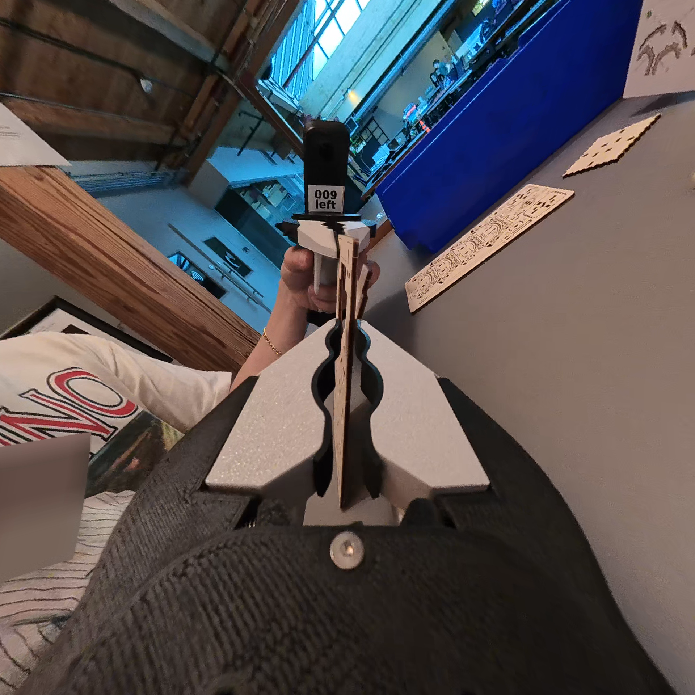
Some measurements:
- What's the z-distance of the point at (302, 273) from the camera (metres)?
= 0.302
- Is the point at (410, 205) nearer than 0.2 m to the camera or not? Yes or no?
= No
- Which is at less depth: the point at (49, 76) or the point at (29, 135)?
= point at (29, 135)
